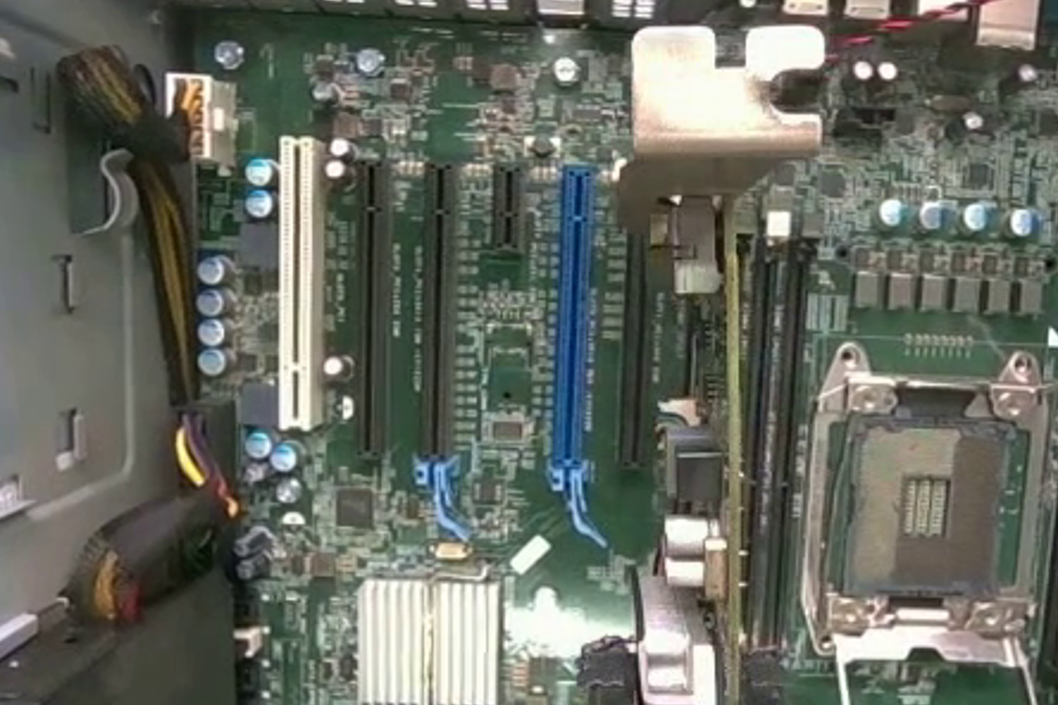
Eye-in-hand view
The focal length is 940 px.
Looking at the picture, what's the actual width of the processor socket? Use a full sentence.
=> The width of the processor socket is 0.08 meters.
